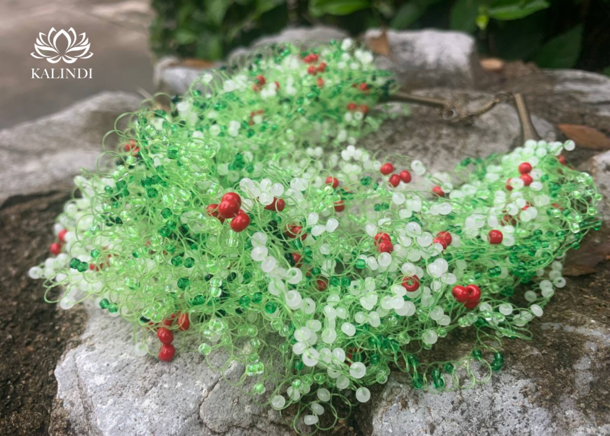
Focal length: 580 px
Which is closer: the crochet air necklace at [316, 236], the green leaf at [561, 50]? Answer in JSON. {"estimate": "crochet air necklace"}
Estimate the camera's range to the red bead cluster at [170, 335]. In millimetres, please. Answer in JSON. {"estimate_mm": 193}
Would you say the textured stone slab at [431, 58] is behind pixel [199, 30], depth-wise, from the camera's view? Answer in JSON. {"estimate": false}
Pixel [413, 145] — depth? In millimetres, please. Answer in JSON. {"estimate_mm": 257}
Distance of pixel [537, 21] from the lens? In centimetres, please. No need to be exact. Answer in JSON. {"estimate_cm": 34}
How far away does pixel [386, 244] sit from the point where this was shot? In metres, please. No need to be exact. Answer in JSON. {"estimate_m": 0.18}
